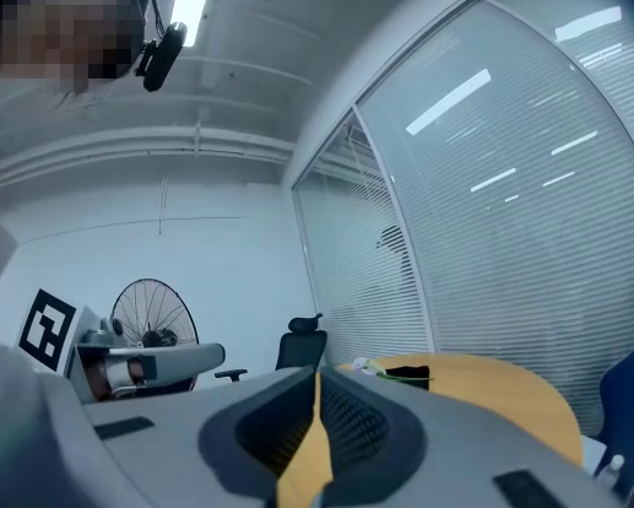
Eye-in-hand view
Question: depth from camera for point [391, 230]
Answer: 1.00 m.

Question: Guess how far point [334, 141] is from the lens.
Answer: 1.43 m.

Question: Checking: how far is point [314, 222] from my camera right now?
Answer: 1.73 m.

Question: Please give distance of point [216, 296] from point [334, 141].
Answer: 1.69 m.

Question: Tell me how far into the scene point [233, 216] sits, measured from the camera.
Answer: 1.88 m.

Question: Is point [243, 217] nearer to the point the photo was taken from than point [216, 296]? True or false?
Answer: False.

